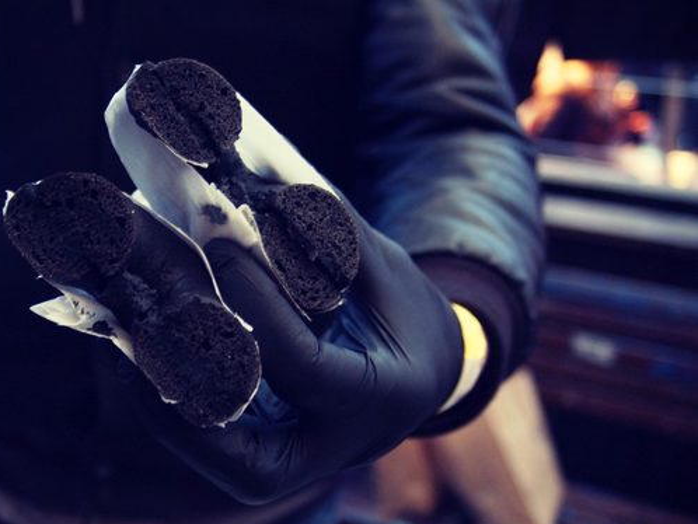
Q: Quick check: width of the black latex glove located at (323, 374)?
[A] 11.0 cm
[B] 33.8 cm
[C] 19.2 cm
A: [A] 11.0 cm
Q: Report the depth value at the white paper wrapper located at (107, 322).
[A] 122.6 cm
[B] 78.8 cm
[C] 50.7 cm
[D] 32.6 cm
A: [C] 50.7 cm
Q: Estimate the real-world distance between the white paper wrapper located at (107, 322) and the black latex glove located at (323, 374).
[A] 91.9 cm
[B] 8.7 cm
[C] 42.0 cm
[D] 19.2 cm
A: [B] 8.7 cm
